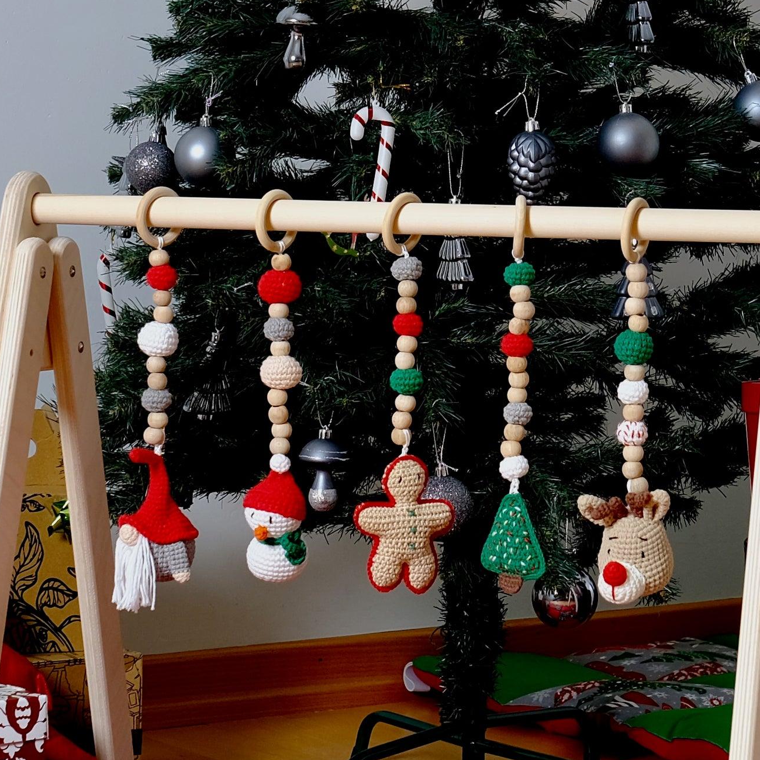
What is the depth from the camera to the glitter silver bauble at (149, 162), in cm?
139.8
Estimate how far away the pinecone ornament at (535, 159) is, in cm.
129.8
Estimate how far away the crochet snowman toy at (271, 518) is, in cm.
110.4
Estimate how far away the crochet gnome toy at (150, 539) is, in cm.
110.6
